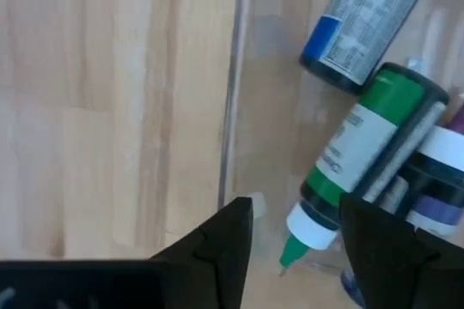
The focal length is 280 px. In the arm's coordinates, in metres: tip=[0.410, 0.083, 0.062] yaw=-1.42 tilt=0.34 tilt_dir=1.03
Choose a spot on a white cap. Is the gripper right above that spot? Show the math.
White cap: pixel (311, 233)
Where the gripper would land: (305, 188)
Gap right in the picture: about 0.004 m
Gap up in the picture: about -0.021 m
Picture right, in the arm's axes = (cos(yaw), sin(yaw)) = (cos(-1.42), sin(-1.42)) = (0.150, -0.989)
Picture up, in the arm's axes = (-sin(yaw), cos(yaw)) = (0.989, 0.150)
Move = gap right * picture right + gap up * picture up = 0.004 * (0.150, -0.989) + (-0.021) * (0.989, 0.150) = (-0.020, -0.007) m
Goal = tip + move = (0.410, 0.083) + (-0.020, -0.007) = (0.390, 0.076) m
Length of the move = sqrt((-0.020)^2 + (-0.007)^2) = 0.021 m
Lined up (within 0.02 m)? 0.021 >= 0.02, so no
